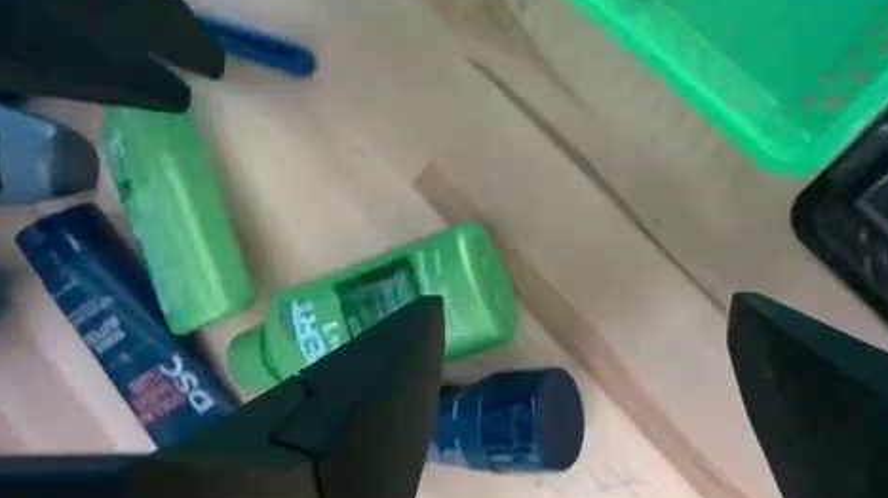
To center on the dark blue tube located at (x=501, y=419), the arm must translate left.
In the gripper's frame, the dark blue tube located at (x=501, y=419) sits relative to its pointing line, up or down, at 52 mm down.
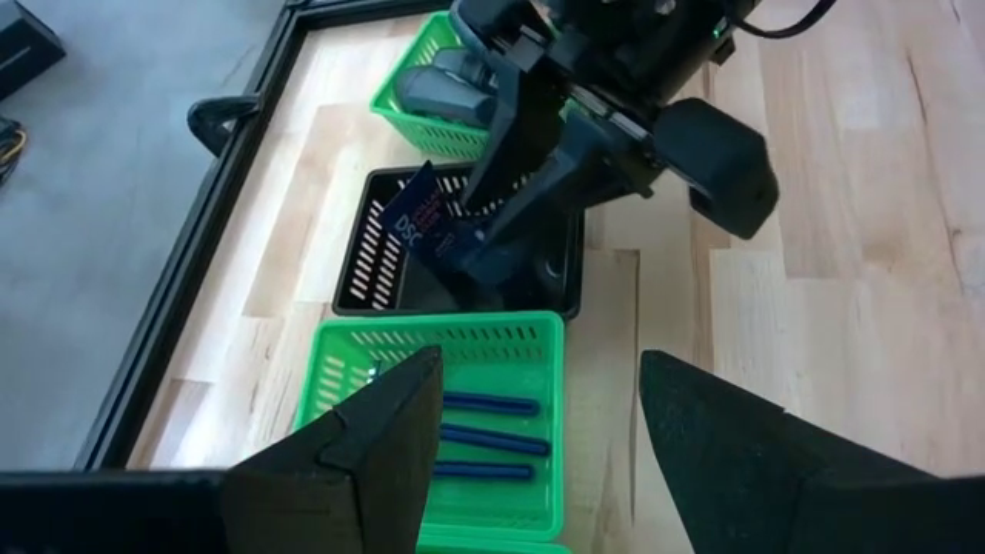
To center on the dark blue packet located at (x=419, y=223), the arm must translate left.
